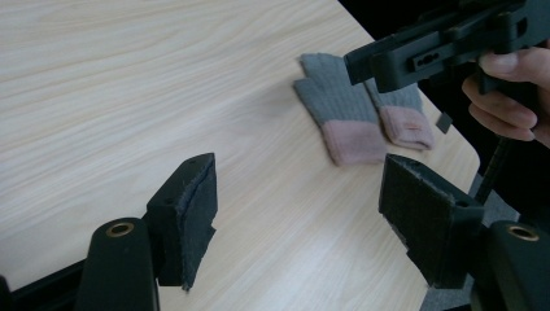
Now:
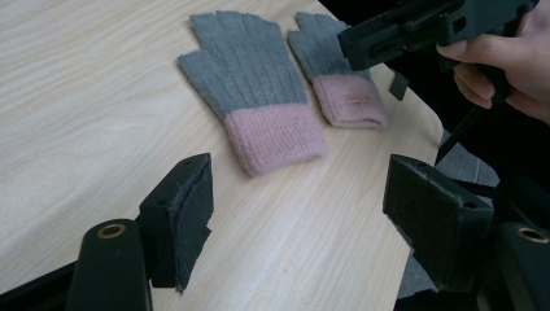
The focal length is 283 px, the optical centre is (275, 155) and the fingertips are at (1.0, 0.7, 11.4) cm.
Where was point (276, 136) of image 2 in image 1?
[356, 141]
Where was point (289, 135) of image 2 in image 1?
[365, 142]
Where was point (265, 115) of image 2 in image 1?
[349, 126]
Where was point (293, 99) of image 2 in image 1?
[367, 119]
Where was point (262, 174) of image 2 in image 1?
[347, 164]
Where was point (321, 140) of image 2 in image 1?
[385, 150]
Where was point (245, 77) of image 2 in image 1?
[336, 99]
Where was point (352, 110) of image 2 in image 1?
[408, 133]
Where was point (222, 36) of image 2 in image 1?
[321, 70]
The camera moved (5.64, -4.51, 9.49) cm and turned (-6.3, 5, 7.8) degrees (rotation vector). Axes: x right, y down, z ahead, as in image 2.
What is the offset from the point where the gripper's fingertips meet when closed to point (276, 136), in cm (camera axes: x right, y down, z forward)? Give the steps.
Match in image 1: (356, 141)
Lens distortion: small
Without the rotation = (356, 141) rotated by (6.3, -5, -7.8) degrees = (326, 101)
Disparity in x = 326 − 276 = 50 px
Pixels from centre = 326 − 275 = 51 px
Depth = (focal length × move right − pixels from centre × move ahead) / disparity = (283 × 5.64 − 51 × 9.49) / 50 = (1596.12 − 483.99) / 50 = 1112.13 / 50 = 22.2 cm
Right of the camera = (x − centre x) × depth / focal length = (276 − 275) × 22.2 / 283 = 0.1 cm
Down from the camera = (y − centre y) × depth / focal length = (136 − 155) × 22.2 / 283 = -1.5 cm
From the fingertips = (right, down, depth) − fingertips = (0.1, -1.5, 22.2) − (1.0, 0.7, 11.4) = (-0.9, -2.2, 10.8) cm
Between the fingers? no
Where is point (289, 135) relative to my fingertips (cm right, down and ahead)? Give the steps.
Match in image 1: (365, 142)
Lens distortion: small
Without the rotation = (365, 142) rotated by (6.3, -5, -7.8) degrees = (335, 101)
Disparity in x = 335 − 289 = 46 px
Pixels from centre = 335 − 275 = 60 px
Depth = (focal length × move right − pixels from centre × move ahead) / disparity = (283 × 5.64 − 60 × 9.49) / 46 = (1596.12 − 569.4) / 46 = 1026.72 / 46 = 22.3 cm
Right of the camera = (x − centre x) × depth / focal length = (289 − 275) × 22.3 / 283 = 1.1 cm
Down from the camera = (y − centre y) × depth / focal length = (135 − 155) × 22.3 / 283 = -1.6 cm
From the fingertips = (right, down, depth) − fingertips = (1.1, -1.6, 22.3) − (1.0, 0.7, 11.4) = (0.1, -2.3, 10.9) cm
Between the fingers? no
